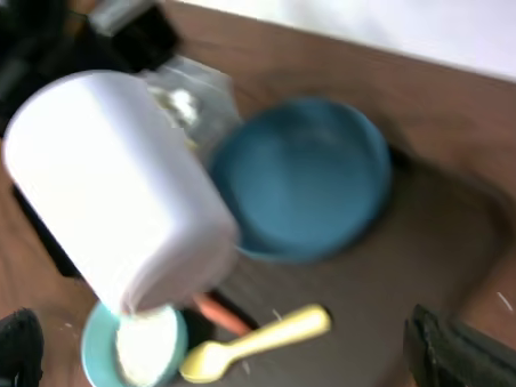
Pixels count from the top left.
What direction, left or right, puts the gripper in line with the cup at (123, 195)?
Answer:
left
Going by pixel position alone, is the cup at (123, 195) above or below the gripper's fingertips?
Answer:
above
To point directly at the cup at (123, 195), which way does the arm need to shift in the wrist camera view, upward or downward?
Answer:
up
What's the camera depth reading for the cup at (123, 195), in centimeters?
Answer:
13.2
